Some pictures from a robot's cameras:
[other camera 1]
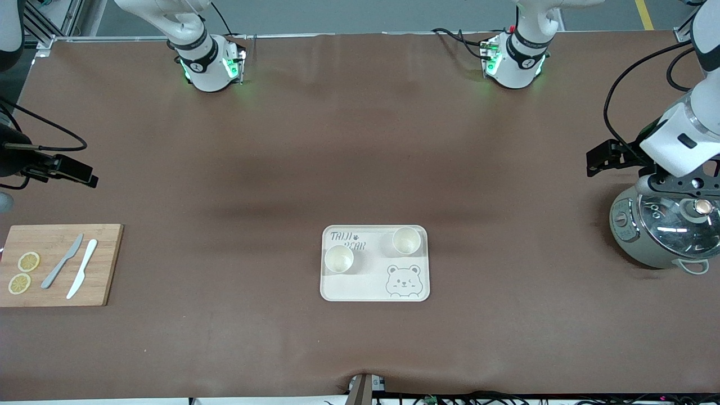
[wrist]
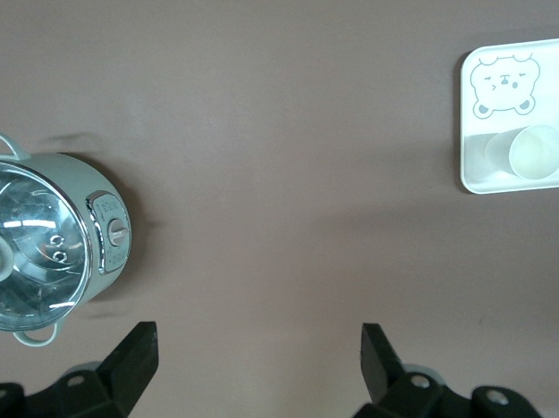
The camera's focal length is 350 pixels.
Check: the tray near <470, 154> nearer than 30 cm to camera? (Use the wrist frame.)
No.
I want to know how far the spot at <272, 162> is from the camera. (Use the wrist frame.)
56.2 cm.
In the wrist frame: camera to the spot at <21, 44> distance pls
54.1 cm.
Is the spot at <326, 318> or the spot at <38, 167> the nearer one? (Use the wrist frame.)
The spot at <38, 167>.
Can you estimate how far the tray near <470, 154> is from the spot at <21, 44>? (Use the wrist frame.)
72.6 cm.
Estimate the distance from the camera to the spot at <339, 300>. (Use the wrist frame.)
60.3 cm.
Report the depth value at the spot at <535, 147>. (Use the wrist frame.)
46.0 cm.
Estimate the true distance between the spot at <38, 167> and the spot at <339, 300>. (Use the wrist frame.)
49.8 cm.
